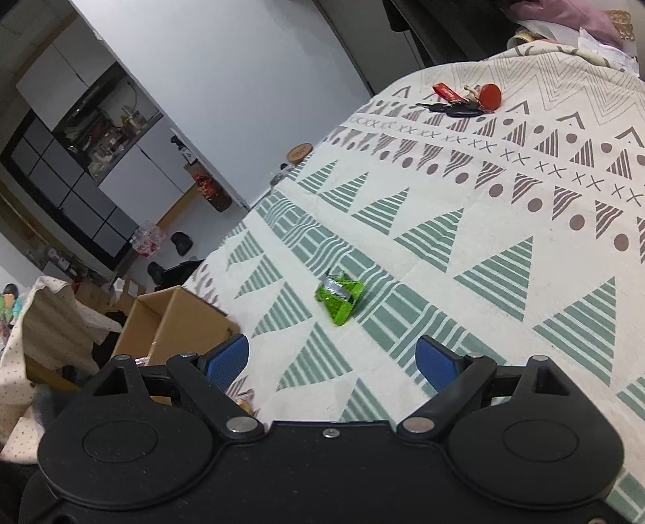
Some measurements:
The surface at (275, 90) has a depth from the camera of 1283 millimeters.
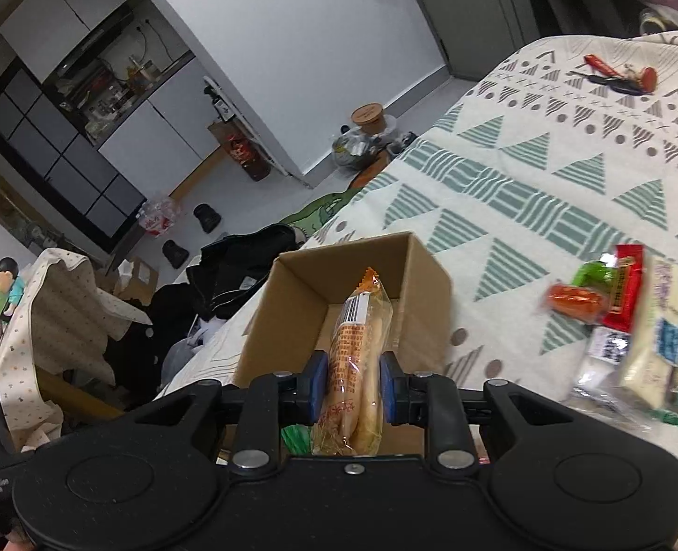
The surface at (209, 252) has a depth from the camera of 1090 millimeters.
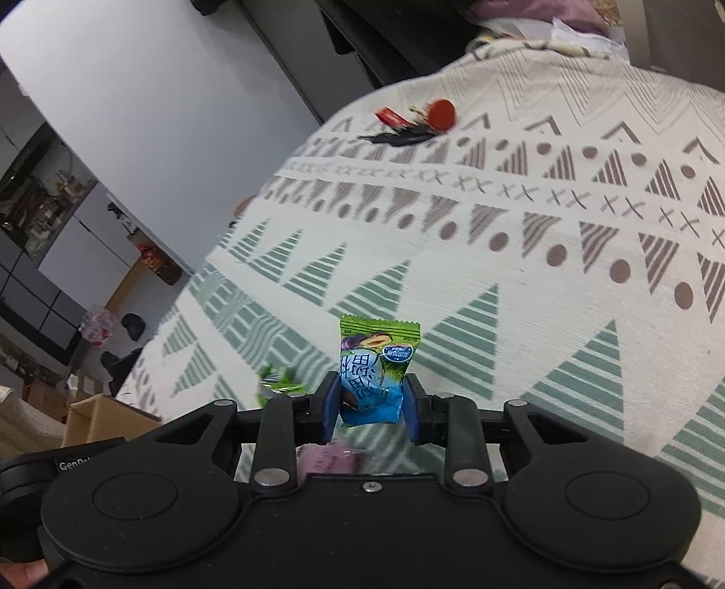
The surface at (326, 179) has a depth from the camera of 430 millimeters.
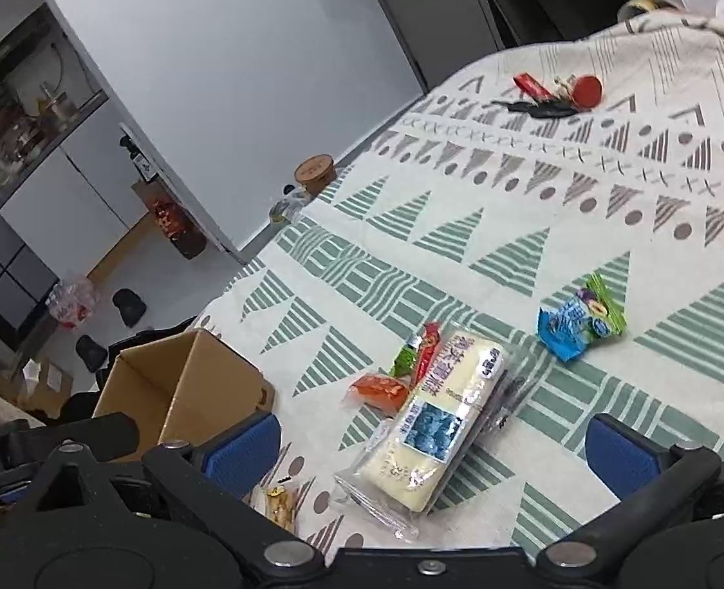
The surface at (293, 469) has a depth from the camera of 368 millimeters.
